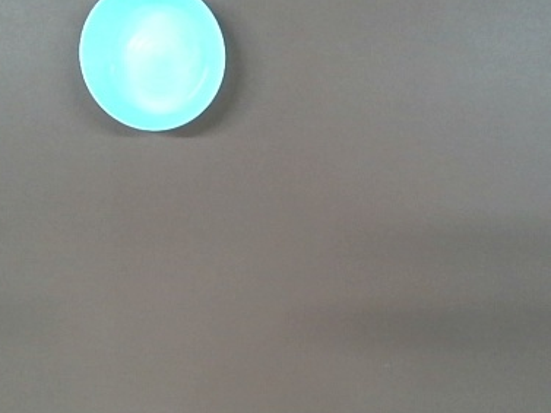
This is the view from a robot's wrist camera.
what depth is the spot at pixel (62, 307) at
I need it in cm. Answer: Close to 54 centimeters.
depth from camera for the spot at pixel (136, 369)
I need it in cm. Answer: It's 56 centimeters away.
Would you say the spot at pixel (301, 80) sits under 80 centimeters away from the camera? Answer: Yes
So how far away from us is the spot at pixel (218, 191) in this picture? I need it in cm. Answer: It's 53 centimeters away.
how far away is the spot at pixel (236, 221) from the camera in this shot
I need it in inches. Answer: Estimated at 21 inches.
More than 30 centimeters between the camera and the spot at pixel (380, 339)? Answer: Yes
